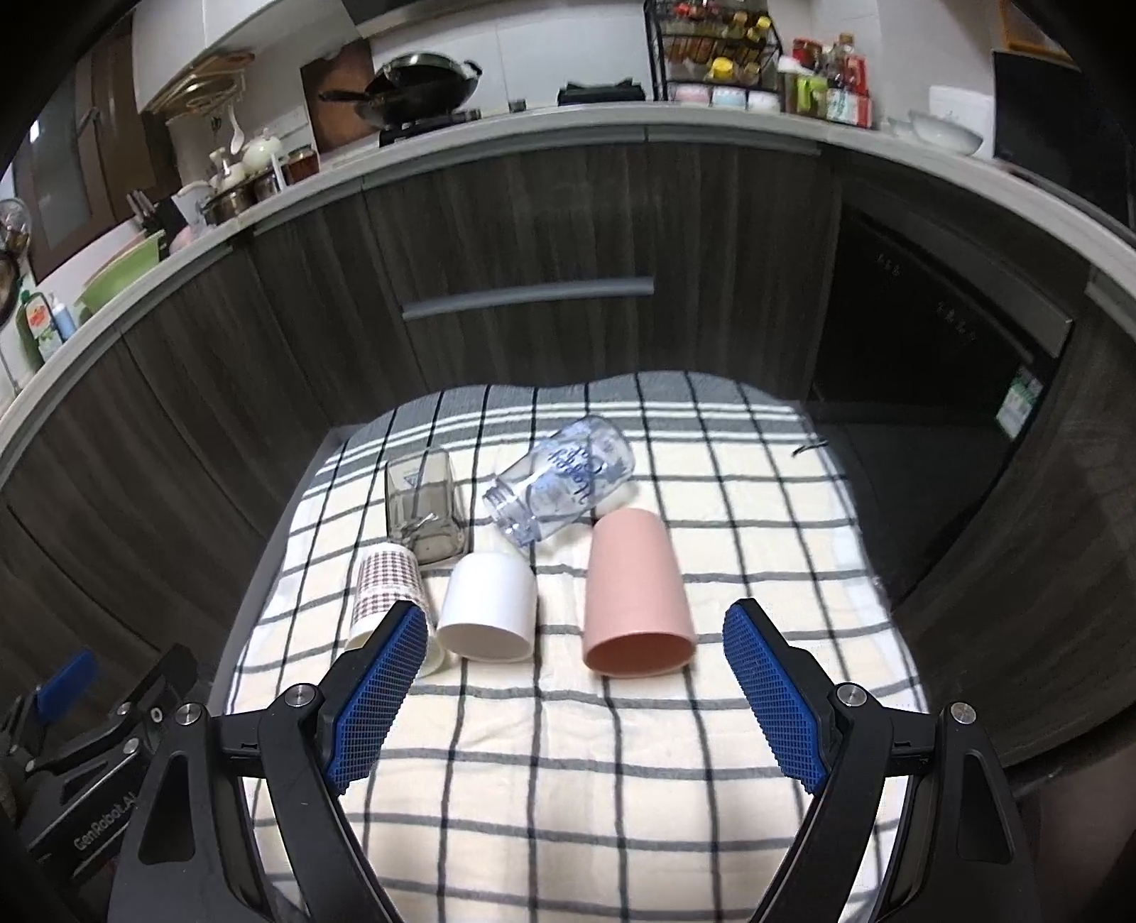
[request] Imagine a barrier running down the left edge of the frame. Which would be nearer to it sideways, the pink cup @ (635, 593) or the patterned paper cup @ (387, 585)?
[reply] the patterned paper cup
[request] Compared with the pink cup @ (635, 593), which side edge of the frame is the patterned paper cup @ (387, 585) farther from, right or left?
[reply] right
